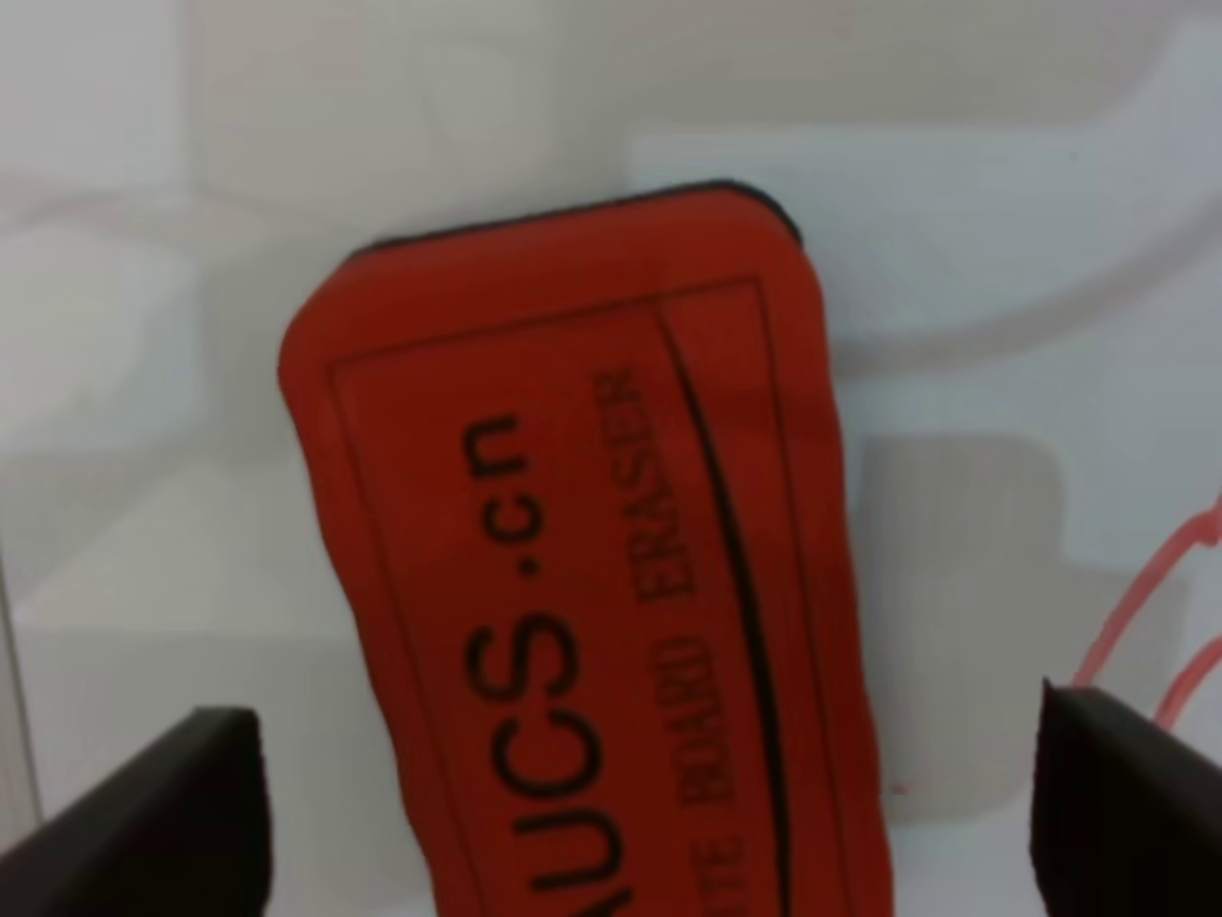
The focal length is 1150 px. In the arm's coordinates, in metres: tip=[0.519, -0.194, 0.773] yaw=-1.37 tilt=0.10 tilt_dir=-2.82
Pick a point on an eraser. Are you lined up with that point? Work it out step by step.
Eraser: at (575, 575)
Where the gripper would land: (648, 698)
Offset right in the image ≈ -0.008 m
Offset up in the image ≈ 0.015 m
Image right, in the arm's axes = (cos(yaw), sin(yaw)) = (cos(-1.37), sin(-1.37)) = (0.199, -0.980)
Image up, in the arm's axes = (-sin(yaw), cos(yaw)) = (0.980, 0.199)
Move = offset right * image right + offset up * image up = -0.008 * (0.199, -0.980) + 0.015 * (0.980, 0.199) = (0.013, 0.011) m
Target = tip + move = (0.519, -0.194) + (0.013, 0.011) = (0.532, -0.183) m
Distance to move = sqrt(0.013^2 + 0.011^2) = 0.017 m
Lined up (within 0.02 m)? 0.017 < 0.02, so yes
